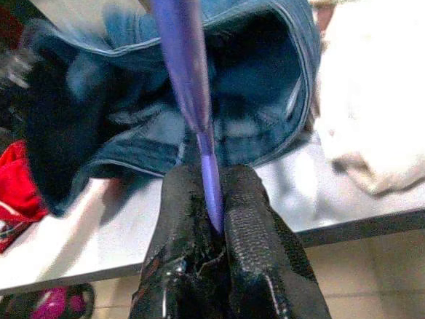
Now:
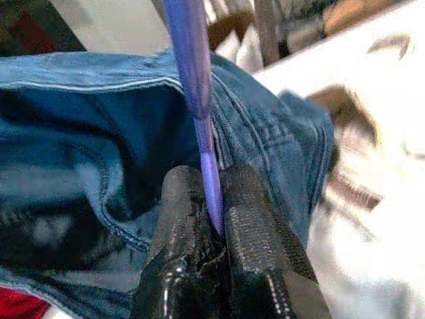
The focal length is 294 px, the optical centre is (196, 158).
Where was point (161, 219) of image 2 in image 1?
on the gripper
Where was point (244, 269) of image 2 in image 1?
on the gripper
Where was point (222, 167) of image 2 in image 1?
moved
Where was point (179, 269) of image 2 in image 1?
on the gripper
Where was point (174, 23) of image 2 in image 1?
on the gripper
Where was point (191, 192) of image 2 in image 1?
on the gripper
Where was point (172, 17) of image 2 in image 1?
on the gripper
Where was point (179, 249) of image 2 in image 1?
on the gripper
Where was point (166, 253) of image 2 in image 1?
on the gripper
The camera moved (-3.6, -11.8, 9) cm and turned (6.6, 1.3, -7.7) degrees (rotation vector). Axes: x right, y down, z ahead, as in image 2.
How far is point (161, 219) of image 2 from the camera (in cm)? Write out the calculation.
In image 1: it moves with the camera, so can't triangulate
Depth: about 7.0 cm
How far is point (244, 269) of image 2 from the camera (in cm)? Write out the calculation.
In image 1: it moves with the camera, so can't triangulate
Depth: about 5.6 cm
